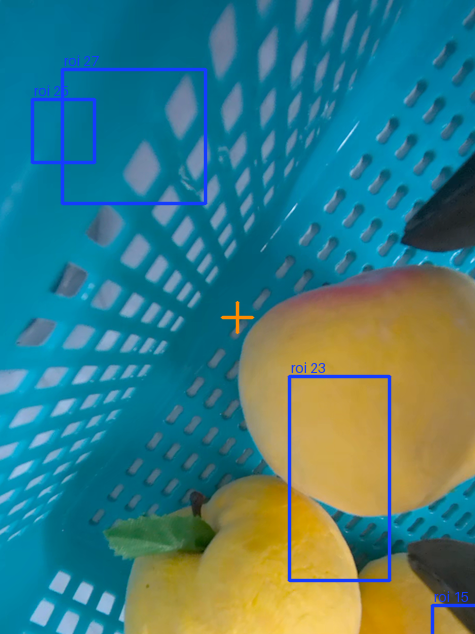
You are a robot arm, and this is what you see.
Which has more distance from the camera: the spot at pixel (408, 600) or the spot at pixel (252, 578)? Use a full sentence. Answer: For the spot at pixel (252, 578) versus the spot at pixel (408, 600), the deeper object is the spot at pixel (408, 600).
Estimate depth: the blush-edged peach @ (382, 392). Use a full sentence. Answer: The camera sees the blush-edged peach @ (382, 392) at a depth of 3.3 inches.
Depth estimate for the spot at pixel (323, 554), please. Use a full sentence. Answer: The spot at pixel (323, 554) appears at a camera distance of 3.9 inches.
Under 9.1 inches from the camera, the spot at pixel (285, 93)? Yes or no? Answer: yes
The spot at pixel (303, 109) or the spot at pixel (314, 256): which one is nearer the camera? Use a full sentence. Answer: Of the spot at pixel (303, 109) and the spot at pixel (314, 256), the lower depth value goes to the spot at pixel (303, 109).
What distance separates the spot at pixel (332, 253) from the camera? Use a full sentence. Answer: The camera is separated from the spot at pixel (332, 253) by 5.9 inches.
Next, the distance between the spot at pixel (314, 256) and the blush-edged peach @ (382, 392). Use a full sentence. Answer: The vector from the spot at pixel (314, 256) to the blush-edged peach @ (382, 392) has a length of 3.0 inches.
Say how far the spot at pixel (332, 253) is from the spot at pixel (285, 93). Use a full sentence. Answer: The distance of the spot at pixel (332, 253) from the spot at pixel (285, 93) is about 2.5 inches.
